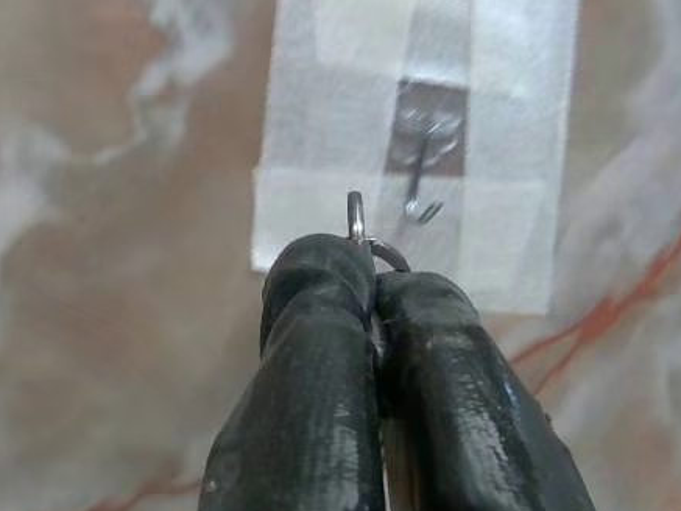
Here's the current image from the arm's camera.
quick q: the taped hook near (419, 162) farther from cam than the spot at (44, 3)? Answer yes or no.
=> yes
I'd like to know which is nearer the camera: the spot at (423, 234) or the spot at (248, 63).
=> spot at (248, 63)
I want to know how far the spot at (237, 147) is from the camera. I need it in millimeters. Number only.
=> 153
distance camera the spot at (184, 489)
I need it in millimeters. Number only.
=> 177
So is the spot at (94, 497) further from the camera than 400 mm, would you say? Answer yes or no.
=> no
